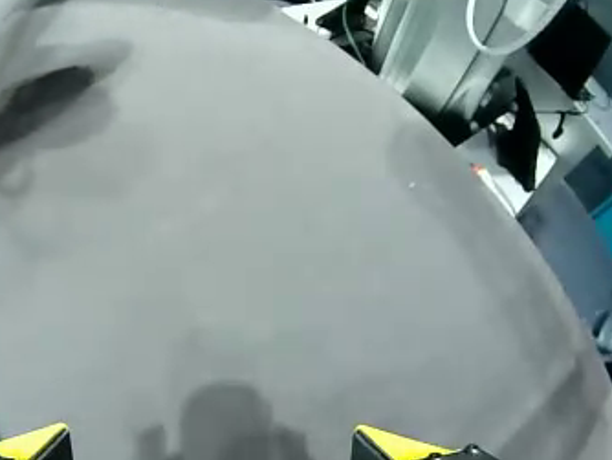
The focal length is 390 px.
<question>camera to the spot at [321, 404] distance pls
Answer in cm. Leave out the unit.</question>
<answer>28.5</answer>
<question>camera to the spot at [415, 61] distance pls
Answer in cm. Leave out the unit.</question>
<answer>78.2</answer>
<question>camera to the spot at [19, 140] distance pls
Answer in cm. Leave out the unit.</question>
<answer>33.7</answer>
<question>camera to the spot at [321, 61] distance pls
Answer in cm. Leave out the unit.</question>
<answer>51.9</answer>
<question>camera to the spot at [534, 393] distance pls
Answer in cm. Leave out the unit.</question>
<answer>34.6</answer>
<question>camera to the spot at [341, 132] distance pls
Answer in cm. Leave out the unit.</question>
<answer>44.6</answer>
